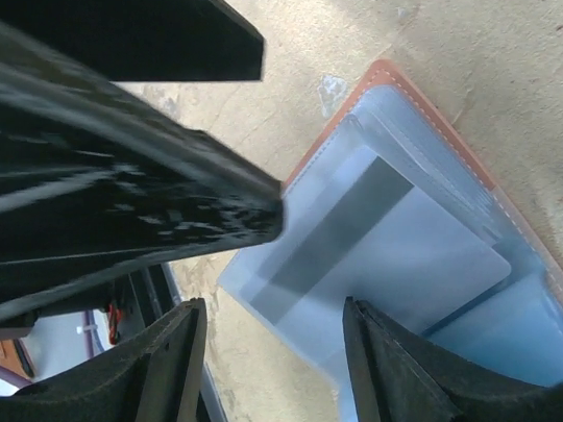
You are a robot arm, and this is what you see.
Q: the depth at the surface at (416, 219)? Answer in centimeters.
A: Roughly 13 cm from the viewpoint.
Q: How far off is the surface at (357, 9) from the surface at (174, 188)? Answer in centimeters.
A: approx 13 cm
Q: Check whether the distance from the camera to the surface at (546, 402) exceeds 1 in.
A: Yes
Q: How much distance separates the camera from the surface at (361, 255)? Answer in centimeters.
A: Approximately 14 cm.
